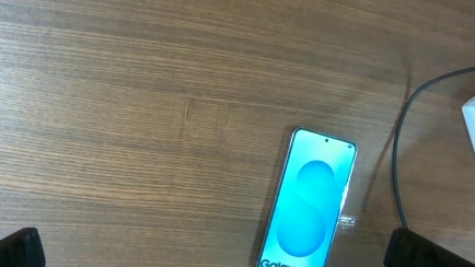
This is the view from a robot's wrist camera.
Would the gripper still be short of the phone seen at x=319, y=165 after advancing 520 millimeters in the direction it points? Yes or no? no
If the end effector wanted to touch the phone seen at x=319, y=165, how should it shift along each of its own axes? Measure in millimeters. right: 97 millimeters, down: 116 millimeters, forward: 217 millimeters
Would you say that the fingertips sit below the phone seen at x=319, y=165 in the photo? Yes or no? yes
